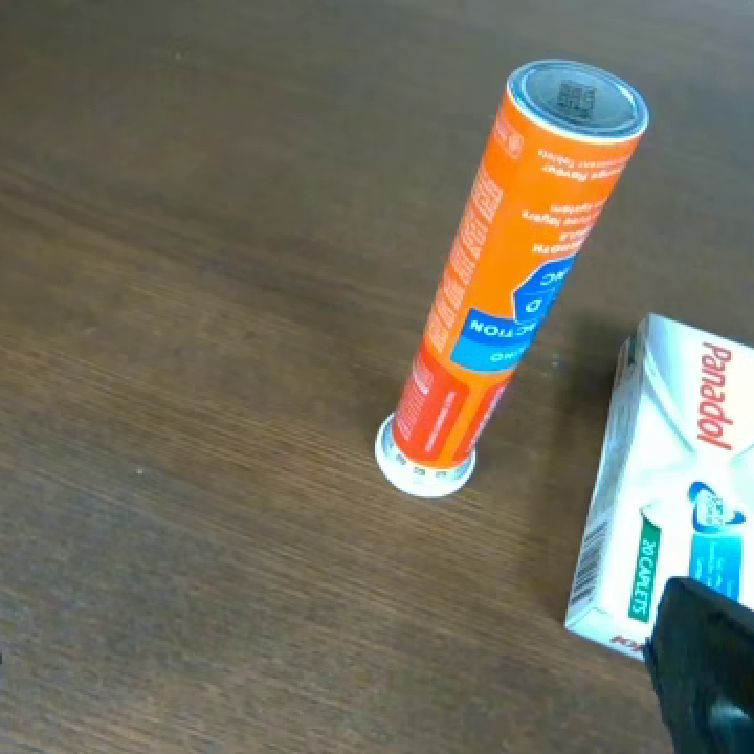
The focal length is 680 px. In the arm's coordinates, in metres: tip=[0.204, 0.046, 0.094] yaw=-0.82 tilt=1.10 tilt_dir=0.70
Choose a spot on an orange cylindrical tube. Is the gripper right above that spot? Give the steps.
Orange cylindrical tube: at (572, 116)
Going straight down, the gripper lands at: (283, 743)
Error right in the image ~ 0.044 m
Error up in the image ~ 0.088 m
Image right, in the arm's axes = (cos(yaw), sin(yaw)) = (cos(-0.82), sin(-0.82)) = (0.682, -0.731)
Image up, in the arm's axes = (-sin(yaw), cos(yaw)) = (0.731, 0.682)
Move = error right * image right + error up * image up = 0.044 * (0.682, -0.731) + 0.088 * (0.731, 0.682) = (0.094, 0.028) m
New position = tip + move = (0.204, 0.046) + (0.094, 0.028) = (0.298, 0.074) m
Distance to move = sqrt(0.094**2 + 0.028**2) = 0.098 m
Lined up (within 0.02 m)? 0.098 >= 0.02, so no
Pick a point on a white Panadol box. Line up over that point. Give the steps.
White Panadol box: at (685, 509)
Going straight down, the gripper lands at: (283, 743)
Error right in the image ~ 0.118 m
Error up in the image ~ 0.062 m
Image right, in the arm's axes = (cos(yaw), sin(yaw)) = (cos(-0.82), sin(-0.82)) = (0.682, -0.731)
Image up, in the arm's axes = (-sin(yaw), cos(yaw)) = (0.731, 0.682)
Move = error right * image right + error up * image up = 0.118 * (0.682, -0.731) + 0.062 * (0.731, 0.682) = (0.126, -0.044) m
New position = tip + move = (0.204, 0.046) + (0.126, -0.044) = (0.330, 0.002) m
Distance to move = sqrt(0.126**2 + (-0.044)**2) = 0.133 m
Lined up before moving (within 0.02 m)? 0.133 >= 0.02, so no
